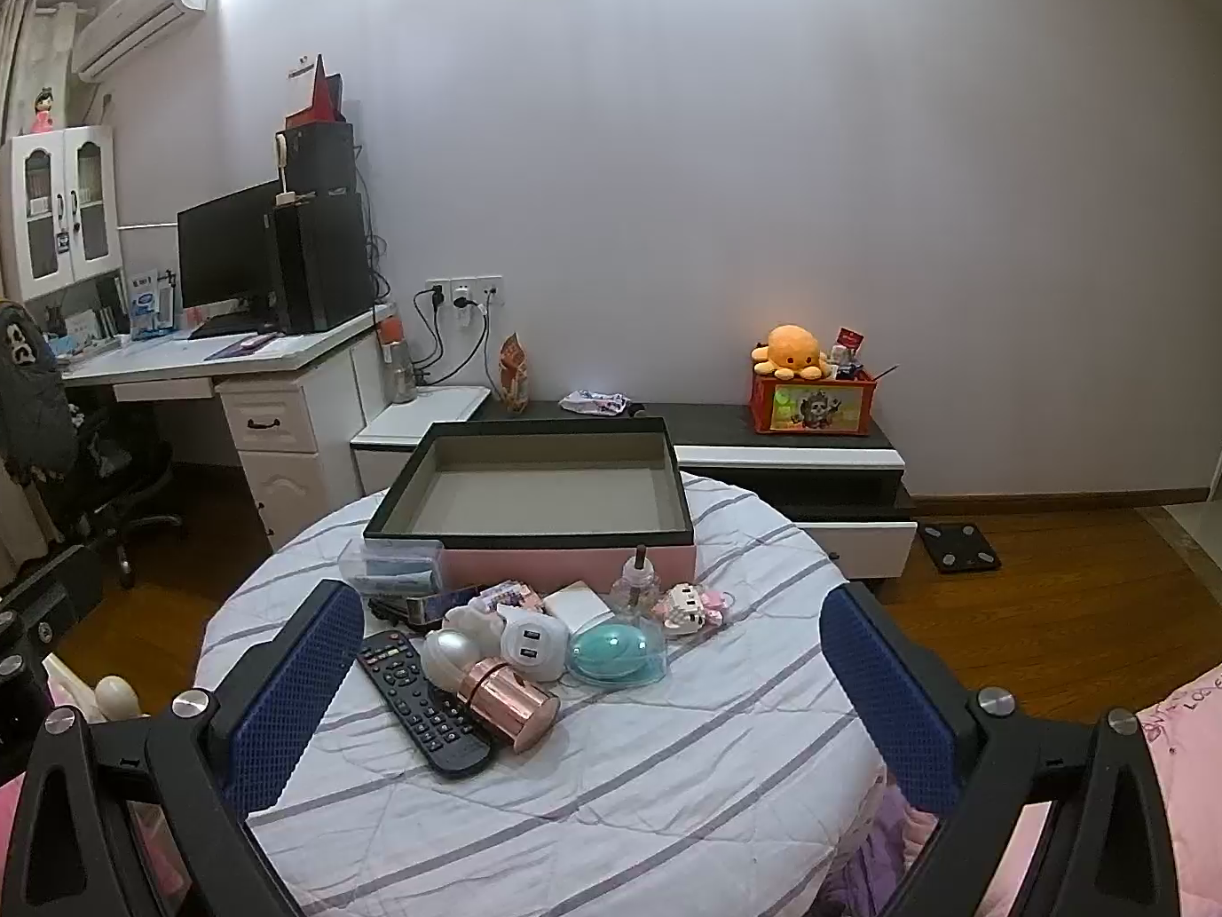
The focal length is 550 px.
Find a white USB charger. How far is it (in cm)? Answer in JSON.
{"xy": [532, 646], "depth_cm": 33.9}
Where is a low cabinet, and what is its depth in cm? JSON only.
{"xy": [785, 451], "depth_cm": 132.3}
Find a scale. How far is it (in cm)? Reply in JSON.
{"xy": [958, 544], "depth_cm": 147.3}
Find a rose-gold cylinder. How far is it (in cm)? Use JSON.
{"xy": [510, 699], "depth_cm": 31.0}
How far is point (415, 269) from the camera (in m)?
1.57
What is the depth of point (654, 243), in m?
1.46
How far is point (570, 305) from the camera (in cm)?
156.4
